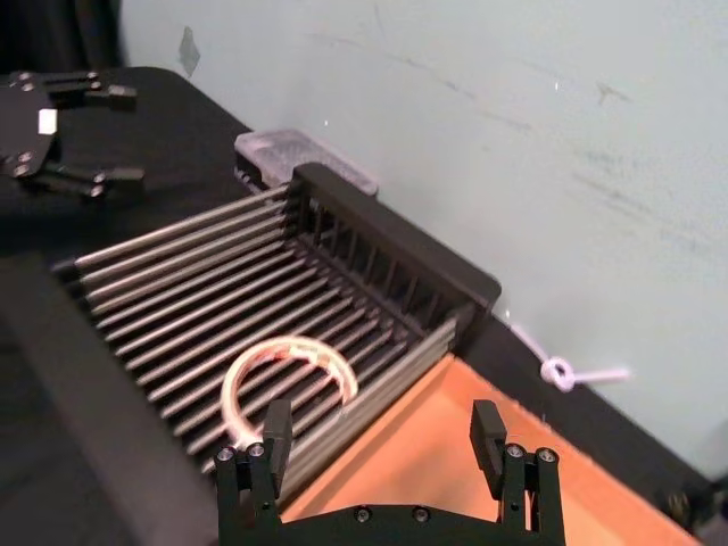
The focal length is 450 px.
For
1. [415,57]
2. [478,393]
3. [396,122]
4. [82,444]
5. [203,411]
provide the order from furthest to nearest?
[396,122] > [415,57] > [478,393] > [203,411] > [82,444]

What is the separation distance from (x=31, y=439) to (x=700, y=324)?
0.442 m

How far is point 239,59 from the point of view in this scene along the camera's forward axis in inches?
23.75

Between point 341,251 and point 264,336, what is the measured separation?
12.0 cm

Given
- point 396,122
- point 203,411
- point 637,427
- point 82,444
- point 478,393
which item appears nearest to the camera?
point 82,444

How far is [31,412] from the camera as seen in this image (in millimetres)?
289

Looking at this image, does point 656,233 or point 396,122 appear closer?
point 656,233

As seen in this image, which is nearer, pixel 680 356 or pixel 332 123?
pixel 680 356

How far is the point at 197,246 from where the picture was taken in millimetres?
367

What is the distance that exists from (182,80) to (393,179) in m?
0.478

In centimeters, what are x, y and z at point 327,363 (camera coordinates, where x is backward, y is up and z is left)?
(-33.7, -6.3, 3.0)

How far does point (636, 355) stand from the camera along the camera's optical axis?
0.343m

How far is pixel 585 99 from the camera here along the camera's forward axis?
0.995ft

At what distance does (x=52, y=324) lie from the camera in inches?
9.48

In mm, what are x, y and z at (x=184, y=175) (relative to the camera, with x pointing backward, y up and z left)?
(-524, 122, 214)

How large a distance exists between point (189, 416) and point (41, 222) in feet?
0.890

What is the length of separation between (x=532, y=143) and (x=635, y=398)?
219 mm

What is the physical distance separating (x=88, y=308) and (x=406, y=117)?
31.4 cm

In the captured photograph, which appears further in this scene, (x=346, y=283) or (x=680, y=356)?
(x=346, y=283)

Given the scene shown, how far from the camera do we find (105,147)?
54.1 cm

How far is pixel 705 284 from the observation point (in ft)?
0.954

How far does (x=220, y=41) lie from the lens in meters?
0.623

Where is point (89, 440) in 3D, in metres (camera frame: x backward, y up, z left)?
(-0.199, -0.072, 0.124)
